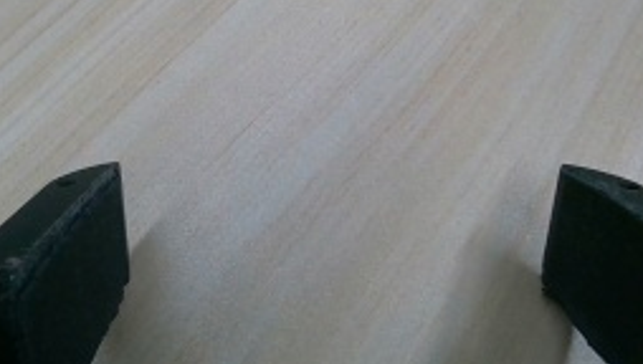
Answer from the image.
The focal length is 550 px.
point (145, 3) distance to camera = 13.4 cm
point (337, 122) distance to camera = 12.2 cm
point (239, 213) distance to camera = 11.1 cm
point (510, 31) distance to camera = 13.6 cm
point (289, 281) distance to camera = 10.6 cm
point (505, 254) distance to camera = 11.1 cm
